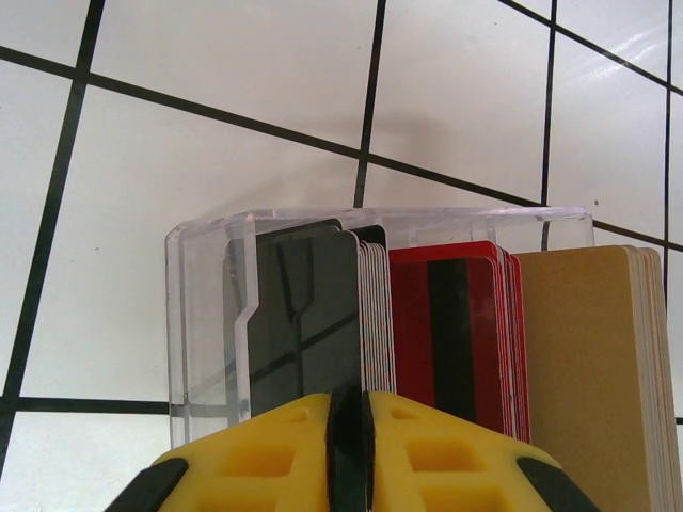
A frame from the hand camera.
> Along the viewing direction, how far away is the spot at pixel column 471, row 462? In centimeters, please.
6.7 centimetres.
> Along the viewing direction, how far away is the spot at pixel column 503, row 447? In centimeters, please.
6.6 centimetres.
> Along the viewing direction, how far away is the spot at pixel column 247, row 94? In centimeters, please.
15.1 centimetres.
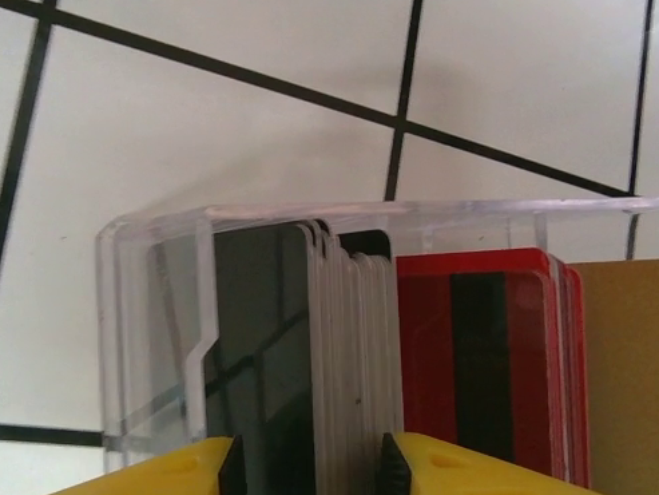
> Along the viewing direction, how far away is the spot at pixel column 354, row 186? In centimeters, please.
15.6 centimetres.
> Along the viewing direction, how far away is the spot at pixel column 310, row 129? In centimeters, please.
15.2 centimetres.
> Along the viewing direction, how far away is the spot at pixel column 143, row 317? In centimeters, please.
13.0 centimetres.
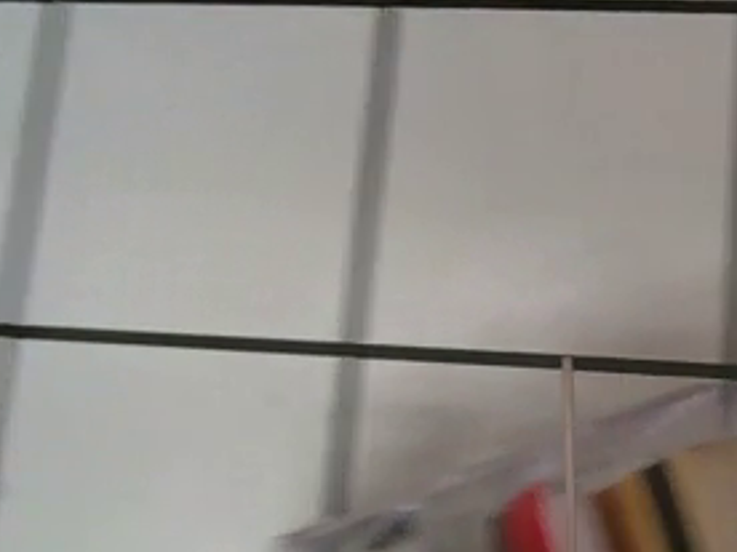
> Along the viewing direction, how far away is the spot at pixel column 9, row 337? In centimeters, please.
31.2 centimetres.
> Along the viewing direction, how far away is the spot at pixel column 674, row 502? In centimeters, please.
18.0 centimetres.
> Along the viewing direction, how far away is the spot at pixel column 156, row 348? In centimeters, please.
30.0 centimetres.
